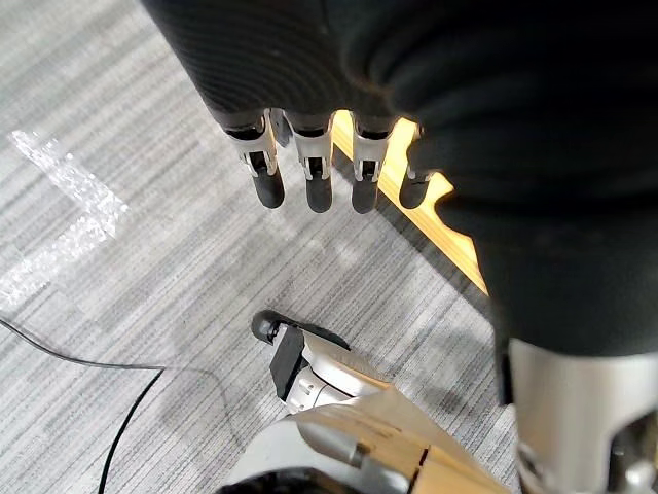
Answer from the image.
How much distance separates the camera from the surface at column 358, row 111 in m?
0.088 m
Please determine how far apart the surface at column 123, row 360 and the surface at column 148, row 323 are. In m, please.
0.072 m
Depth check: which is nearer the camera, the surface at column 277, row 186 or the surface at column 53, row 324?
the surface at column 277, row 186
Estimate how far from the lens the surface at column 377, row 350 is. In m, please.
0.573 m
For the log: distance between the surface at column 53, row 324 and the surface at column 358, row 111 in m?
0.689 m
